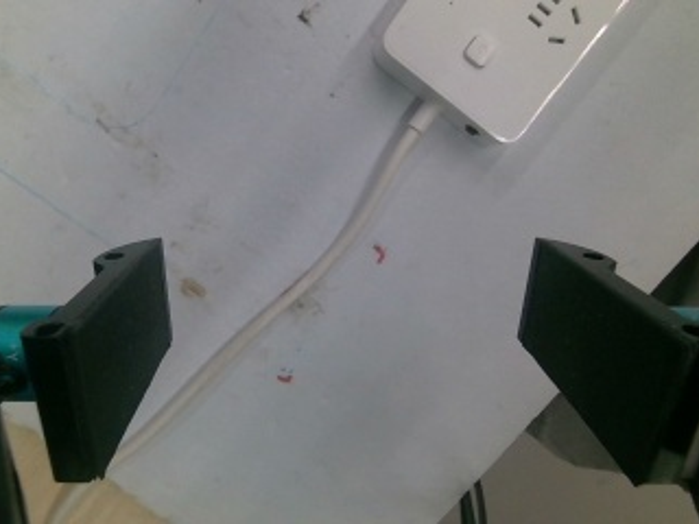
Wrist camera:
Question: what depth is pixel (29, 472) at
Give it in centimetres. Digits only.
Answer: 29.0

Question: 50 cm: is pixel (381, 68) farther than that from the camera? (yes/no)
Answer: No.

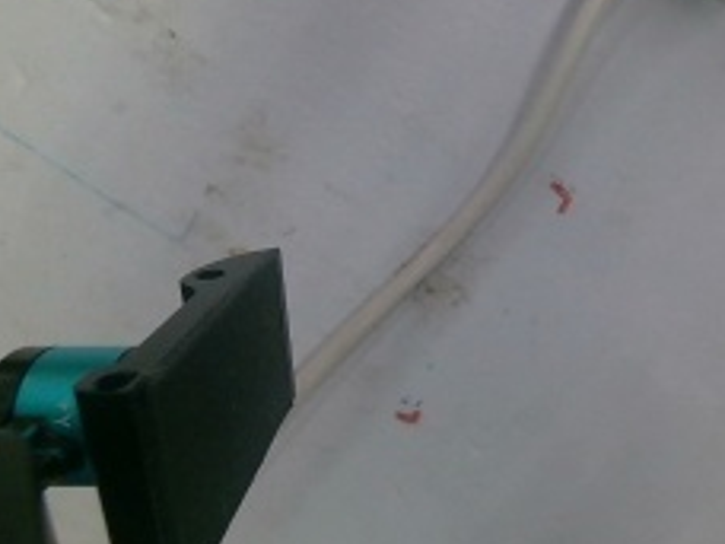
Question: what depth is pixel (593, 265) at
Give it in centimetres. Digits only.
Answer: 23.2

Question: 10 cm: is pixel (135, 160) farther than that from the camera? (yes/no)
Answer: Yes.

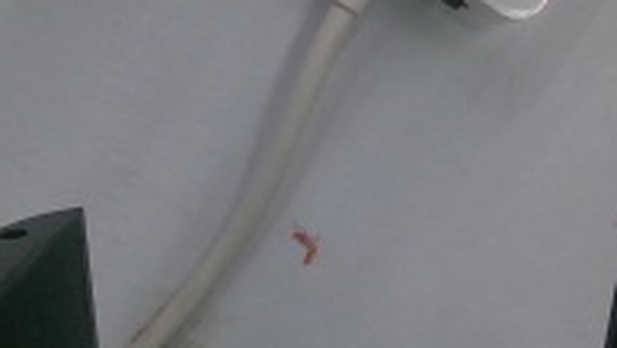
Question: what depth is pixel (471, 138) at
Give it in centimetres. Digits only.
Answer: 21.7

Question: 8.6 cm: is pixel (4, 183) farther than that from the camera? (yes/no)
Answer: Yes.

